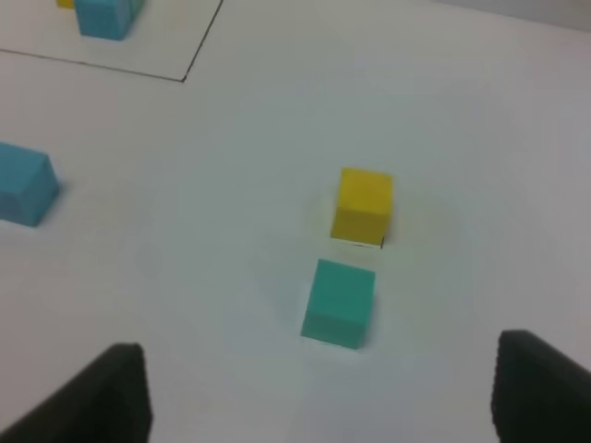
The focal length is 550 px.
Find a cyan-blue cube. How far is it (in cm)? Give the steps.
Position in the image: (23, 184)
Endpoints: (30, 149), (30, 226)
Span in the image = 226 − 149 = 77 px
Physical span ≈ 5.5 cm
Distance from the camera = focal length × physical span ÷ span in the image = 550 × 5.5 ÷ 77 = 39.3 cm
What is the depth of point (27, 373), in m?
0.346
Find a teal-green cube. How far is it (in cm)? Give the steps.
Position in the image: (339, 302)
Endpoints: (331, 342), (350, 266)
Span in the image = √((350 − 331)² + (342 − 266)²) = 78 px
Physical span ≈ 5.2 cm
Distance from the camera = focal length × physical span ÷ span in the image = 550 × 5.2 ÷ 78 = 36.7 cm
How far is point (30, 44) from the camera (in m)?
0.543
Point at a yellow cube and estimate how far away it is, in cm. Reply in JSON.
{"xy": [363, 204], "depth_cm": 40.8}
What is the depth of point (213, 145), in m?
0.488
